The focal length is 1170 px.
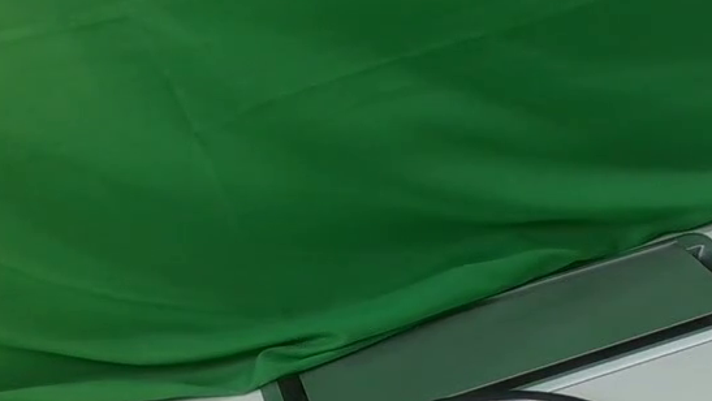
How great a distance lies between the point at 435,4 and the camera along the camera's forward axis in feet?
2.20

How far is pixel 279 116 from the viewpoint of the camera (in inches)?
26.42

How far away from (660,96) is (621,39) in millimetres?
48

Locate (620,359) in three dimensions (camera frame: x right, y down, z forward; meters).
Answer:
(0.146, 0.088, 0.636)

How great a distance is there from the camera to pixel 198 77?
25.82 inches

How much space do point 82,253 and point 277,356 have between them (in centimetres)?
12.1

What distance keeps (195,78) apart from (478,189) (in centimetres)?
17.7

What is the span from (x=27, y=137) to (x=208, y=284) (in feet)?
0.41

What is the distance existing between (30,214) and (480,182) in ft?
0.83

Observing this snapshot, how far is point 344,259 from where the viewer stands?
706 millimetres

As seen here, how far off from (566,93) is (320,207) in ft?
0.54

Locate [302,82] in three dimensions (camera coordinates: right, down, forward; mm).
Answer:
(-29, -66, 668)

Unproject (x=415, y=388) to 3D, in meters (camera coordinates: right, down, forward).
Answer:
(0.033, 0.104, 0.645)

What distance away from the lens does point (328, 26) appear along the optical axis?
0.66 meters

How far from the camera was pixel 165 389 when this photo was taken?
0.69 metres

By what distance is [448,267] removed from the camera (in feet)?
2.37

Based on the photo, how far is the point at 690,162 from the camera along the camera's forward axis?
744 mm

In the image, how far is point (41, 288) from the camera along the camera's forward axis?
671mm
